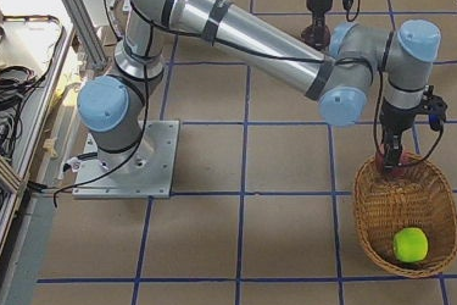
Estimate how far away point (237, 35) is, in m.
0.731
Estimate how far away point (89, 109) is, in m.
1.022
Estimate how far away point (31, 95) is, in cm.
224.5
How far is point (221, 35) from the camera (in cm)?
73.1
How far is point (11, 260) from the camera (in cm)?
196.8
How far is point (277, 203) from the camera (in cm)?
117.0
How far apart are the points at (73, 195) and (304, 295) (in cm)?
65.7
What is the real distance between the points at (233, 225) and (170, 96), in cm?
48.7
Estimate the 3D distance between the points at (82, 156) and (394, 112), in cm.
83.7
